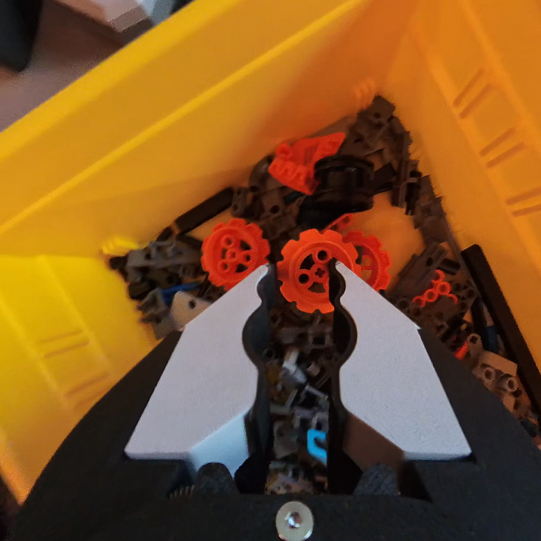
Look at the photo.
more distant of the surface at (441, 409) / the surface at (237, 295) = The surface at (237, 295)
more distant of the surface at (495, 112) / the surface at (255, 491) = The surface at (255, 491)
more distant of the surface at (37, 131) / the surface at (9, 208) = The surface at (9, 208)
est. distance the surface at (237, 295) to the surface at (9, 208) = 88 millimetres
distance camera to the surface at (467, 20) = 111 millimetres
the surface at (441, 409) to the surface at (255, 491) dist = 144 millimetres
